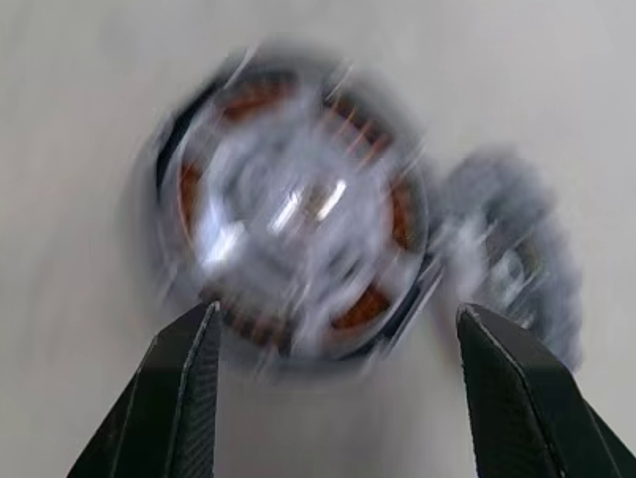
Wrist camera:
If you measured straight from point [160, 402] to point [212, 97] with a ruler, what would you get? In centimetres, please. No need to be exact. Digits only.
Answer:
10
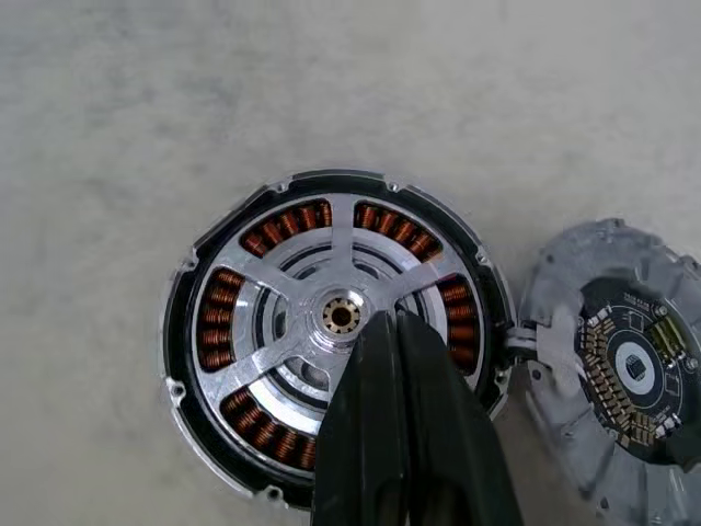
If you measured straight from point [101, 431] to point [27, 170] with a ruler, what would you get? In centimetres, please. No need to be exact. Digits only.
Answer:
9
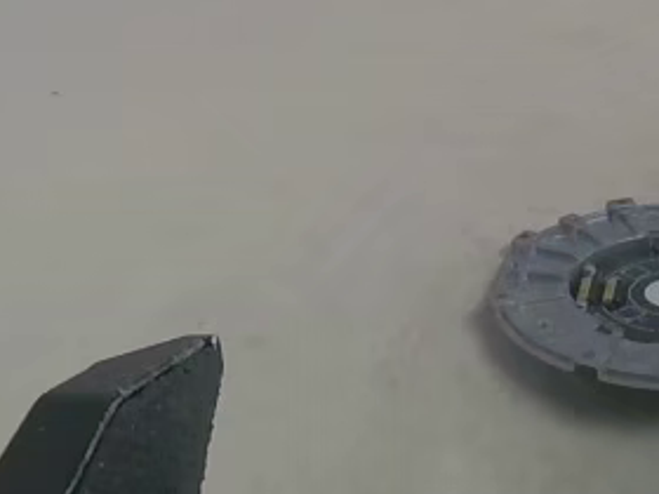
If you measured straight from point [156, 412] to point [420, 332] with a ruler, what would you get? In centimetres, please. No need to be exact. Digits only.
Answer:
15
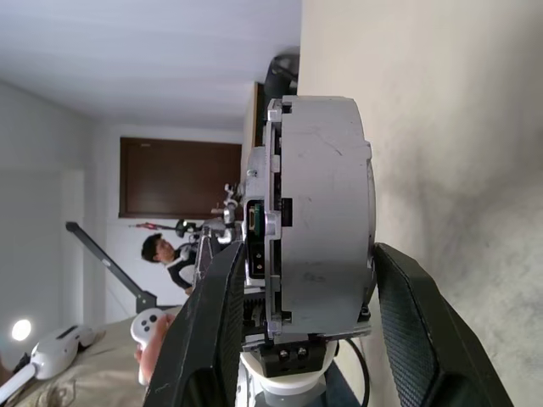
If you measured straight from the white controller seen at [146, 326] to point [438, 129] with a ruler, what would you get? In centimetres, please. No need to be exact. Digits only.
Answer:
43
